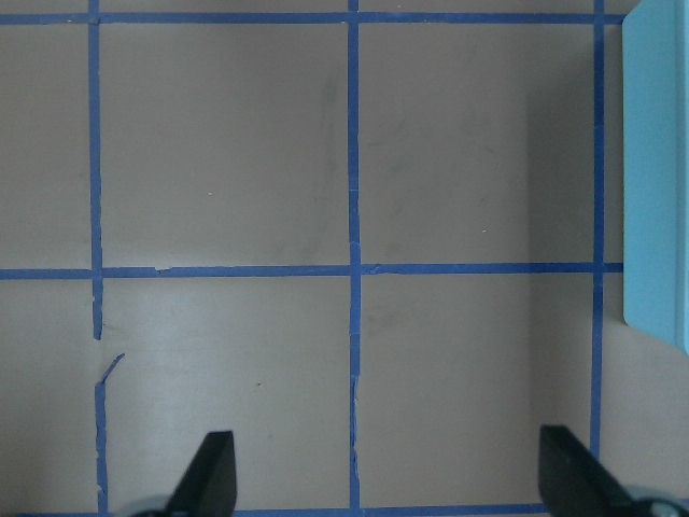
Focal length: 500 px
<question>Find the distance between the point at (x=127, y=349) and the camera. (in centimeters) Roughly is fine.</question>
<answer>Its depth is about 48cm.</answer>
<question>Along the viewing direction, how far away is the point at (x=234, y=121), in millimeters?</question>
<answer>473mm.</answer>
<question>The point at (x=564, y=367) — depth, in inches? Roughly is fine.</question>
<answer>I'd estimate 19in.</answer>
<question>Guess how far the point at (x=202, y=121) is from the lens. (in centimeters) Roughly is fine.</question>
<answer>Maybe 47cm.</answer>
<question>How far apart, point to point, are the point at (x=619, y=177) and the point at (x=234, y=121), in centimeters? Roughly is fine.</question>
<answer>It comes to 38cm.</answer>
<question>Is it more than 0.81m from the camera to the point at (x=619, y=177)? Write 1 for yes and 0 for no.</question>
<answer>0</answer>
